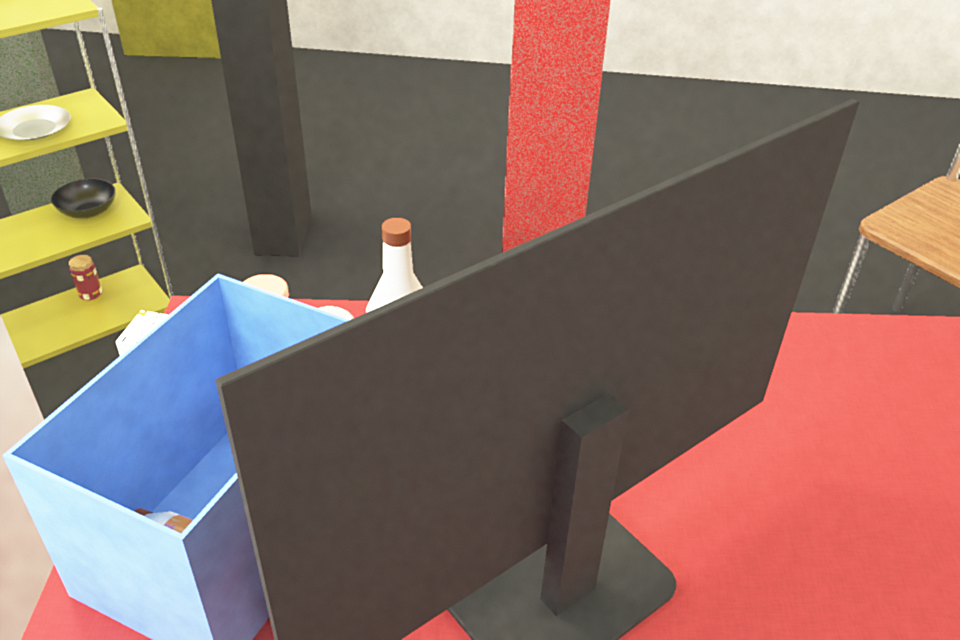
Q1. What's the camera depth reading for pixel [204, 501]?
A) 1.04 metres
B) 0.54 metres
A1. A

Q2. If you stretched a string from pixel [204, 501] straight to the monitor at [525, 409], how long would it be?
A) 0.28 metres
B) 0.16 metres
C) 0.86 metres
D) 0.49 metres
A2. D

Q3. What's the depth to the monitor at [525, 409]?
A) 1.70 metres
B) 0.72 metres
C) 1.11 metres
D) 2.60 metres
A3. B

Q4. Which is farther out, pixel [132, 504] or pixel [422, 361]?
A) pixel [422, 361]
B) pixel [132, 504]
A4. B

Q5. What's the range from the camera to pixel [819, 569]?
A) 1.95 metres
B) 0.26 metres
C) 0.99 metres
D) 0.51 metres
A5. C

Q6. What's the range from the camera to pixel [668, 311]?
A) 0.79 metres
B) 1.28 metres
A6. A

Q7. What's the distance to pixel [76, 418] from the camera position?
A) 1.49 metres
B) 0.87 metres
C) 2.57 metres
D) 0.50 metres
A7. B

